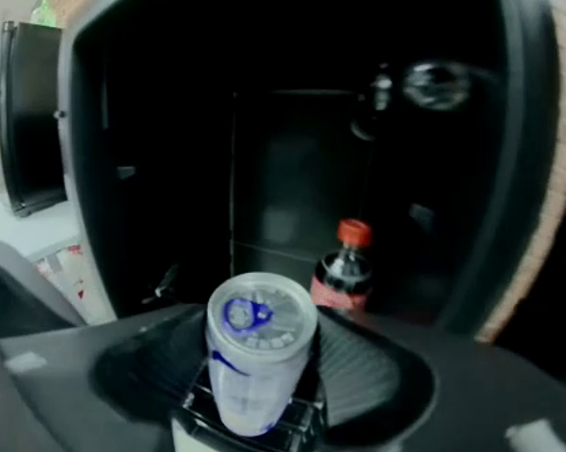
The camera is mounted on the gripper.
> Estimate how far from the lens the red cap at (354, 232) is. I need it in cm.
roughly 19 cm
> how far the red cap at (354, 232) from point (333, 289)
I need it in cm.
roughly 6 cm
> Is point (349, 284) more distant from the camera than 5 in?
yes
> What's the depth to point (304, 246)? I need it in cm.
roughly 45 cm
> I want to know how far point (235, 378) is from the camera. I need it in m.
roughly 0.08 m
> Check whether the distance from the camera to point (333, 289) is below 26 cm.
yes
